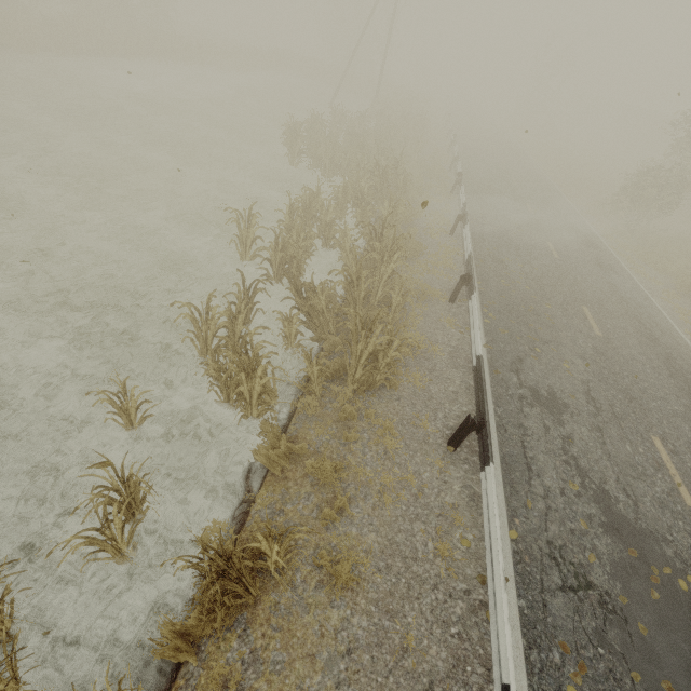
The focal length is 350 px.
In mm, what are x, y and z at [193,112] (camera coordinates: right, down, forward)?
(-8932, -13700, 20344)

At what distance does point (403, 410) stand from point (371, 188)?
38.6 ft

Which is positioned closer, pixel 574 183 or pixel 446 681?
pixel 446 681

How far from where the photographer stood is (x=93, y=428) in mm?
5777

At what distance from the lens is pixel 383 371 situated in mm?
6762

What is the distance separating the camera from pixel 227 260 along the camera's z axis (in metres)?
10.3

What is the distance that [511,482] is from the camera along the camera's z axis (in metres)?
5.93

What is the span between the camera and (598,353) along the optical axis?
30.5ft

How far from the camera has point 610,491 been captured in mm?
6113

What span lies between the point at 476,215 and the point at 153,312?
550 inches

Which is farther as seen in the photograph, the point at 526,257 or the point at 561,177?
the point at 561,177

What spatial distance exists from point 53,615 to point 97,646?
0.65 metres

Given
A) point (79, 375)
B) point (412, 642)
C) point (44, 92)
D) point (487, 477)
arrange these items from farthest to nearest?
1. point (44, 92)
2. point (79, 375)
3. point (487, 477)
4. point (412, 642)

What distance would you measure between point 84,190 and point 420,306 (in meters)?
11.6

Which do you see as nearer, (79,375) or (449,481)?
(449,481)

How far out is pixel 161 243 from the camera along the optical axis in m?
10.2

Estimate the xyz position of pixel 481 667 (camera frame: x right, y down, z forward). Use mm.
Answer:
(1619, 3851, 4129)

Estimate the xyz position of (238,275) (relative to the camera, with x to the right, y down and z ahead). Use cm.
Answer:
(-306, -199, 985)

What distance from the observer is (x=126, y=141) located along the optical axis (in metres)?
15.1

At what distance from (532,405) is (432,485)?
3.19 meters

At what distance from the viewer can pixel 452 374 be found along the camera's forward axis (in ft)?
25.8

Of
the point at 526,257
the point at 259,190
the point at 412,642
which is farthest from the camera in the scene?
the point at 259,190

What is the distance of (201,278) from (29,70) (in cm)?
2101
